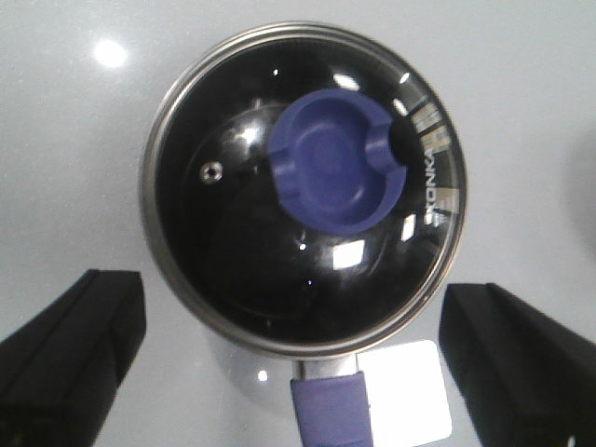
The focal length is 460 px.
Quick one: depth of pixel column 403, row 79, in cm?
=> Approximately 25.0 centimetres.
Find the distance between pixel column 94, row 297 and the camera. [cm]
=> Approximately 10.0 centimetres.
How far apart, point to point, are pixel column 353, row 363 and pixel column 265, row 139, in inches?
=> Approximately 4.8 inches.
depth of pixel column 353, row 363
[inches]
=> Approximately 9.2 inches.
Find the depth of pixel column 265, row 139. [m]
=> Approximately 0.225 metres.
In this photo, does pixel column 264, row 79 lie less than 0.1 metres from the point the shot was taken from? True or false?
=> False.
